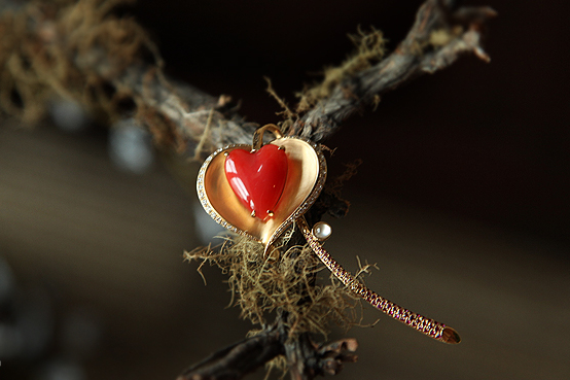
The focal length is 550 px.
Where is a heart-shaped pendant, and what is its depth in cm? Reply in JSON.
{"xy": [283, 203], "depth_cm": 8.7}
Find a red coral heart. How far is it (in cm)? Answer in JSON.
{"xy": [257, 178], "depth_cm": 8.5}
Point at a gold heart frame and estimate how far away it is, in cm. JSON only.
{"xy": [289, 200], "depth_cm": 8.7}
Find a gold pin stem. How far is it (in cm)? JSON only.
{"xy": [375, 297], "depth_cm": 8.8}
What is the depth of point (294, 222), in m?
0.09
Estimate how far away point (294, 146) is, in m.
0.09
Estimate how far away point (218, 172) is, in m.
0.09
